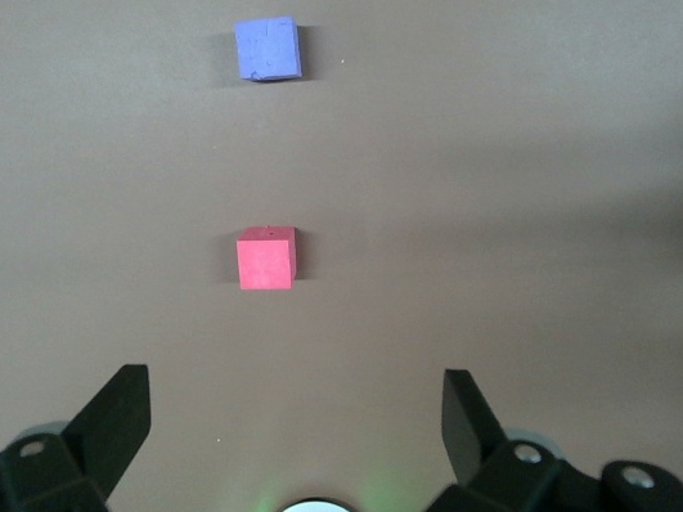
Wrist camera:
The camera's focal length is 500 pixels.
With depth held fixed, what translation aligns the gripper with the purple-blue cube at (265, 41) (meters)? Jog 0.056 m to the left and 0.205 m up.
how far is the red-pink cube at (265, 247) away from the gripper tips
[meters] Around 0.412 m to the red-pink cube at (265, 247).
I want to know how far the purple-blue cube at (265, 41) is from the camera. [meters] It's about 0.522 m away.
